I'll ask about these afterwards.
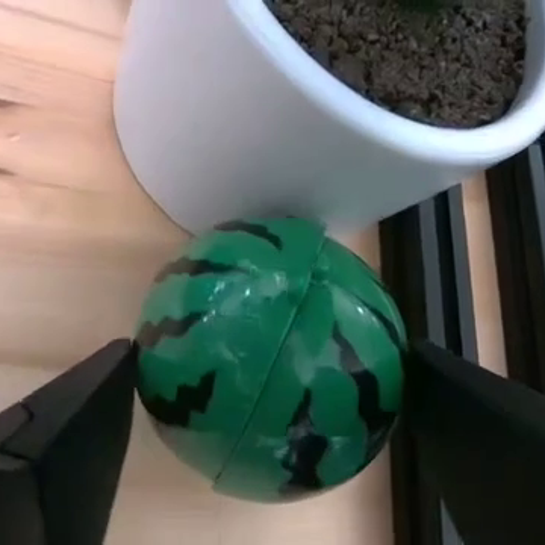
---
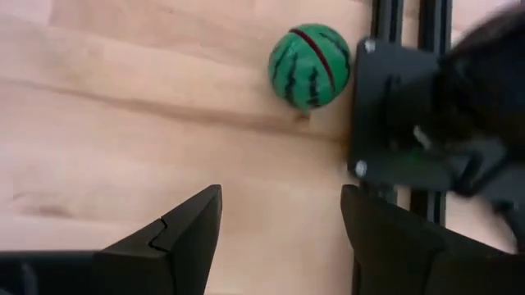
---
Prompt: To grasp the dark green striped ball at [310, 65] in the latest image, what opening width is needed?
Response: 6.1cm

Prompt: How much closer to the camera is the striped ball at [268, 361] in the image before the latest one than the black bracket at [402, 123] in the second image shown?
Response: 11.8cm

